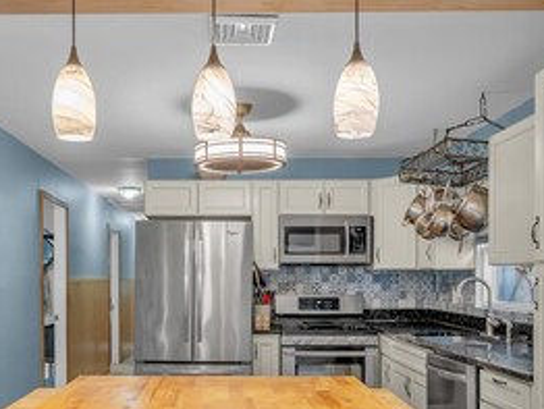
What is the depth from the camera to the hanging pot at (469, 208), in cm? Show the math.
Edges: (472, 184), (472, 233)
Actual size across the line of sight ≈ 27.1 cm
Size in the image = 233 - 184 = 49 px
Focal length ≈ 620 px
Distance from the camera = focal length × actual size / size in the image = 620 × 27.1 / 49 = 342.9 cm
